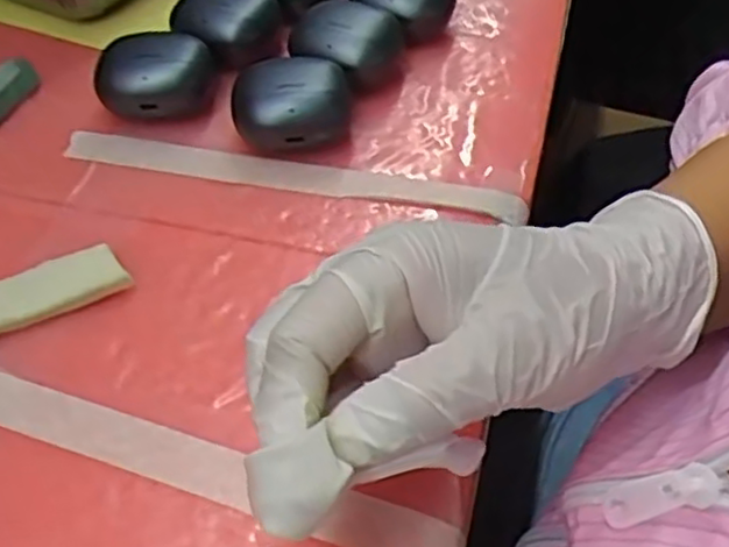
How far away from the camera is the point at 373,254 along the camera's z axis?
20.7 centimetres

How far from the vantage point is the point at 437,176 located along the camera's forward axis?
0.363m

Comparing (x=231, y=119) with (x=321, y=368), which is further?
(x=231, y=119)

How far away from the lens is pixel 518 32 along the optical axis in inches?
17.57

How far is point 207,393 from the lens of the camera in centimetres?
28.8

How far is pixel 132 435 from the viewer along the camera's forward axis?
0.276m

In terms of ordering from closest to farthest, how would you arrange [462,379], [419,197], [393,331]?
[462,379], [393,331], [419,197]

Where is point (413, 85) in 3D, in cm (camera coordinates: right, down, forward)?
(2.6, -9.8, 40.4)

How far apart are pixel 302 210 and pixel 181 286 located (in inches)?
2.54

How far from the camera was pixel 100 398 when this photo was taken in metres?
0.288

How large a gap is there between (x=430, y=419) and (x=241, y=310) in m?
0.142

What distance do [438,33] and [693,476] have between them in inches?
12.07

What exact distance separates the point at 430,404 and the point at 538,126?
0.779 feet

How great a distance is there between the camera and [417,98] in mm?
399

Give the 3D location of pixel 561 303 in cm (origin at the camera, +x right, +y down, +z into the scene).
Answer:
(5.2, 0.8, 20.5)

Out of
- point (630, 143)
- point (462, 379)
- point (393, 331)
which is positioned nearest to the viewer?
point (462, 379)

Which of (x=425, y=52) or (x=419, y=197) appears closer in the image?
(x=419, y=197)

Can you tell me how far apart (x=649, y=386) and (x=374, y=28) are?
232 millimetres

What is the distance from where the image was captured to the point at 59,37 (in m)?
0.442

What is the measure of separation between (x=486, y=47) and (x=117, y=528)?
12.18 inches

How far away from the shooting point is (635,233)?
239mm

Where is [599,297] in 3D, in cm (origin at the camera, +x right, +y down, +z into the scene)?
(6.4, 0.6, 21.1)
